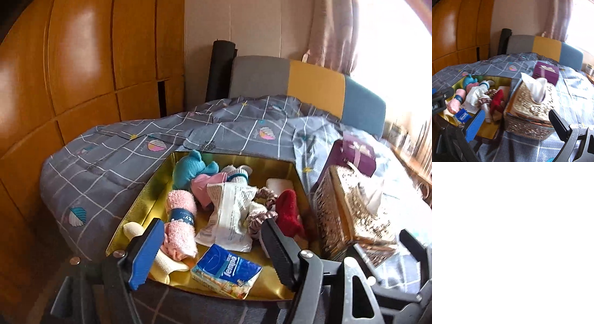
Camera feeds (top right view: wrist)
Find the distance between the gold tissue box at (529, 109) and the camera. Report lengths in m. 0.14 meters
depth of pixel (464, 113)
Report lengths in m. 0.18 meters
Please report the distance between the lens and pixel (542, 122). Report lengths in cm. 12 centimeters
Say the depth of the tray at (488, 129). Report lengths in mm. 185 millimeters
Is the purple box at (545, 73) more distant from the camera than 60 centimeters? no
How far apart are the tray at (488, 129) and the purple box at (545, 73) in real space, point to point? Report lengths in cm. 27 centimeters
